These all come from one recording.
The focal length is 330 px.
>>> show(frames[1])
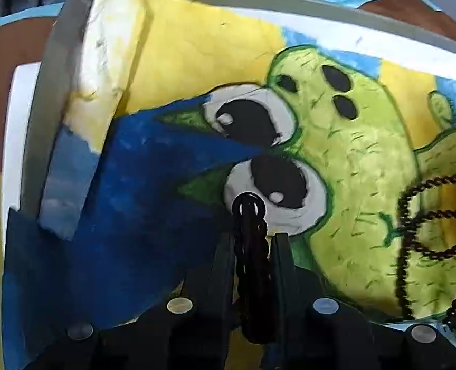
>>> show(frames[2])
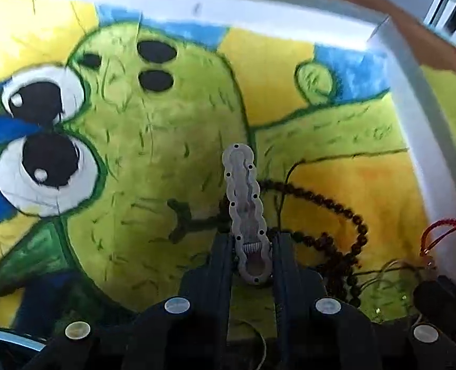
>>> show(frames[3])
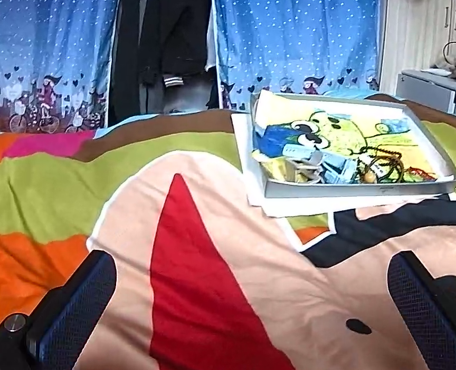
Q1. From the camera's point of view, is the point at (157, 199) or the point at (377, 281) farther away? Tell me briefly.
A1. the point at (157, 199)

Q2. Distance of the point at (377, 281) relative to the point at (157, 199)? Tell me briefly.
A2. ~309 millimetres

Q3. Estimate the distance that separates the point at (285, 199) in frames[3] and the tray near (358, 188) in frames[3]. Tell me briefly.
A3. About 109 millimetres.

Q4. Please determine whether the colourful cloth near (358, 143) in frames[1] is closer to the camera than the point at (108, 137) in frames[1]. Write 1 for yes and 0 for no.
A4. 0

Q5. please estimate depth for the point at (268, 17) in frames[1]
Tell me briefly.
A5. Maybe 177 millimetres.

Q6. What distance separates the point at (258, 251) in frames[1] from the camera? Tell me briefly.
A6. Approximately 112 millimetres.

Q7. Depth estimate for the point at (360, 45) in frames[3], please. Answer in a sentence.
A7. The camera is 1081 millimetres from the point at (360, 45) in frames[3].

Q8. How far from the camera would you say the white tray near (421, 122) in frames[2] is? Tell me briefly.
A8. 202 millimetres or so.

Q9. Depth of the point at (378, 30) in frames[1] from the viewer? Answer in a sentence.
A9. I'd estimate 198 millimetres.

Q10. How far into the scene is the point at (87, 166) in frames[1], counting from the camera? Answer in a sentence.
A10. Its depth is about 131 millimetres.

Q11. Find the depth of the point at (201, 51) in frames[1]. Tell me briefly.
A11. Roughly 167 millimetres from the viewpoint.

